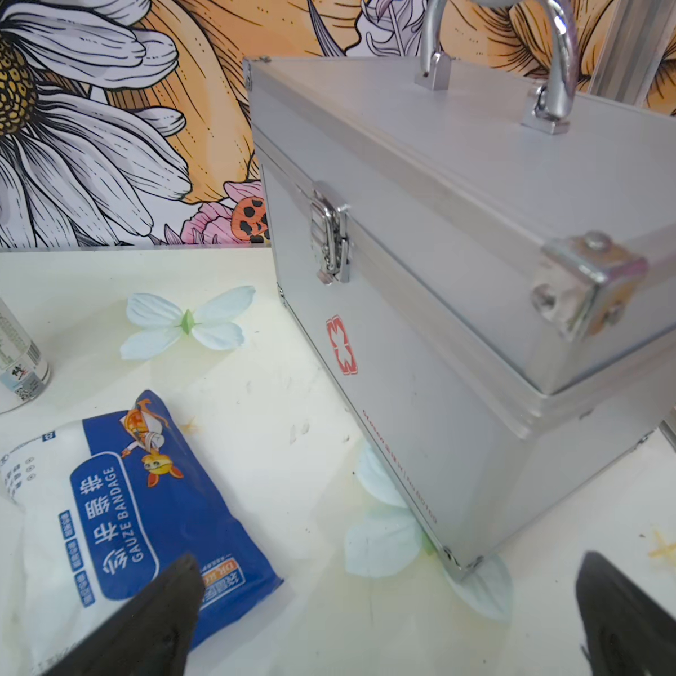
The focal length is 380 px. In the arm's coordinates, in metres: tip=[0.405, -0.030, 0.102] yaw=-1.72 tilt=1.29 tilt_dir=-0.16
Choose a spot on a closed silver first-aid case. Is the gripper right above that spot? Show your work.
Closed silver first-aid case: at (471, 263)
Going straight down, the gripper lands at: (380, 660)
Gap right in the picture ≈ 0.021 m
Gap up in the picture ≈ 0.057 m
Picture right, in the arm's axes = (cos(yaw), sin(yaw)) = (cos(-1.72), sin(-1.72)) = (-0.149, -0.989)
Picture up, in the arm's axes = (-sin(yaw), cos(yaw)) = (0.989, -0.149)
Move = gap right × picture right + gap up × picture up = 0.021 × (-0.149, -0.989) + 0.057 × (0.989, -0.149) = (0.053, -0.029) m
New position = tip + move = (0.405, -0.030) + (0.053, -0.029) = (0.458, -0.059) m
Distance to move = √(0.053² + (-0.029)²) = 0.060 m
Lined up (within 0.02 m)? 0.060 ≥ 0.02, so no
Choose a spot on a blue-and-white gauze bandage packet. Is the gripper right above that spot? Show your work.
Blue-and-white gauze bandage packet: at (133, 503)
Going straight down, the gripper lands at: (380, 660)
Gap right in the picture ≈ -0.114 m
Gap up in the picture ≈ 0.045 m
Picture right, in the arm's axes = (cos(yaw), sin(yaw)) = (cos(-1.72), sin(-1.72)) = (-0.149, -0.989)
Picture up, in the arm's axes = (-sin(yaw), cos(yaw)) = (0.989, -0.149)
Move = gap right × picture right + gap up × picture up = -0.114 × (-0.149, -0.989) + 0.045 × (0.989, -0.149) = (0.061, 0.106) m
New position = tip + move = (0.405, -0.030) + (0.061, 0.106) = (0.466, 0.076) m
Distance to move = √(0.061² + 0.106²) = 0.122 m
Lined up (within 0.02 m)? 0.122 ≥ 0.02, so no
